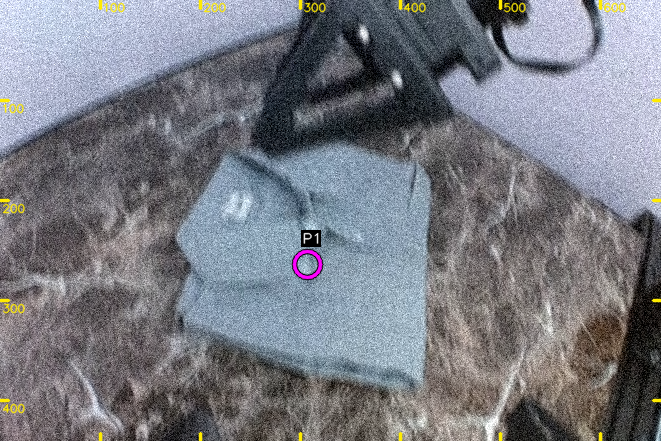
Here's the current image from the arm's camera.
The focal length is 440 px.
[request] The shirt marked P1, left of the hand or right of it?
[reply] Pretty sure it's left.
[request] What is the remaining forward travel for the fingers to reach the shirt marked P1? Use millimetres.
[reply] I'd say 248 mm.
